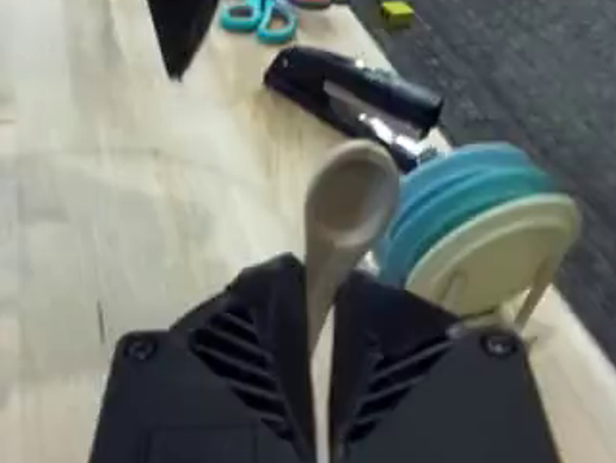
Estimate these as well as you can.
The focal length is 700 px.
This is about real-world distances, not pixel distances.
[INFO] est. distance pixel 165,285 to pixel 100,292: 4.0 cm.
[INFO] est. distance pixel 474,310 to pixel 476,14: 270.5 cm.
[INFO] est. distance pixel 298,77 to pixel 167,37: 33.6 cm.
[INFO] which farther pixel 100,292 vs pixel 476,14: Pixel 476,14.
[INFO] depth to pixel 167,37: 29.9 cm.
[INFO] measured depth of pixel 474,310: 42.7 cm.
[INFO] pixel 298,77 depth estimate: 62.7 cm.
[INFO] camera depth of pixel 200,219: 50.0 cm.
